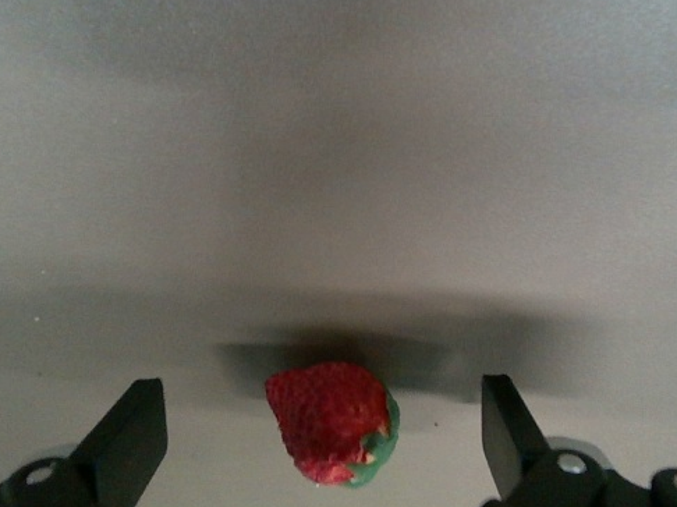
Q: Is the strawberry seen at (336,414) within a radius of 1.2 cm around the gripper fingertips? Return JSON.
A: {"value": false}
